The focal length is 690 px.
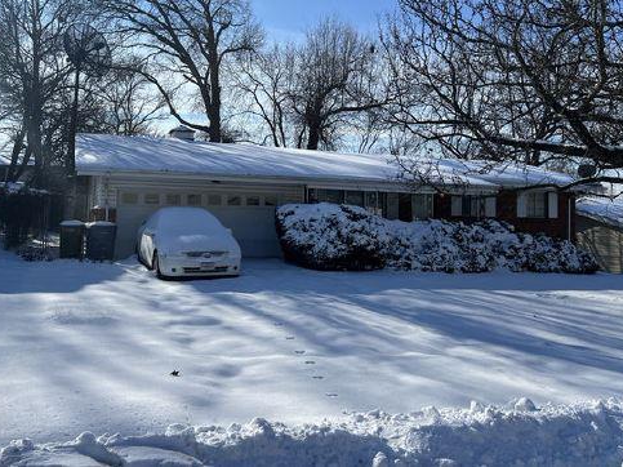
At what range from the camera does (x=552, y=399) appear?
6.19 meters

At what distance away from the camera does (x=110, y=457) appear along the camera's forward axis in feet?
14.3

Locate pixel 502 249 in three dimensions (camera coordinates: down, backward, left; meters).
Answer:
(0.45, -19.24, -5.36)

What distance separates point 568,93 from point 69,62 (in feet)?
91.0

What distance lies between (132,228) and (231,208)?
291cm

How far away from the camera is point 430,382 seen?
6.66m

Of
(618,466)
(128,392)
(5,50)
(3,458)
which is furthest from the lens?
(5,50)

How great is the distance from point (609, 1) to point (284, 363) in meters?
8.02

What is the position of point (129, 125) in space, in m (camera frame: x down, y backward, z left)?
(-7.13, -45.40, 12.03)

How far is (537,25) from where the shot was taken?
11259 mm

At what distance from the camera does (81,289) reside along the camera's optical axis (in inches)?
474

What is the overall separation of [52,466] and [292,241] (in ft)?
43.7

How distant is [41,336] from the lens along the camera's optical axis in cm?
805

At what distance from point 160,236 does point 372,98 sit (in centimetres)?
547

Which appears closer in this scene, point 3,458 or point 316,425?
point 3,458

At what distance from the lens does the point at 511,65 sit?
1137 cm

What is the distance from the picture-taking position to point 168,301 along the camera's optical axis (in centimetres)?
1143

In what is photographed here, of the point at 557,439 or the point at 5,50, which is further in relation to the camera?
the point at 5,50

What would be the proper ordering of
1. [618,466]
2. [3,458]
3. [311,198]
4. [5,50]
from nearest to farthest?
[3,458]
[618,466]
[311,198]
[5,50]

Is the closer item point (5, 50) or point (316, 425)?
point (316, 425)

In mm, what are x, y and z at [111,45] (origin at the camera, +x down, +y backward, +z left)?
(-9792, -35801, 10431)

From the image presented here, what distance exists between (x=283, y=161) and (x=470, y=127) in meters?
10.4

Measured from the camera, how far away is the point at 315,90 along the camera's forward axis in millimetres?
38906
